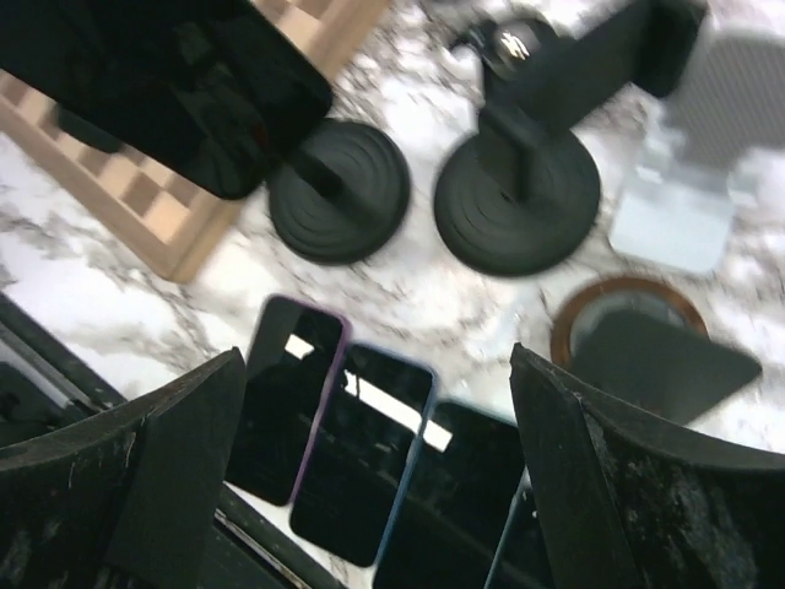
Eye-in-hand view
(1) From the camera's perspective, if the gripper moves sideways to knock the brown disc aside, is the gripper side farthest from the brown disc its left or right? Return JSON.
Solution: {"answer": "left"}
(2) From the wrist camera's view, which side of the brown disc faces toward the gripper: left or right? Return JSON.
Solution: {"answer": "left"}
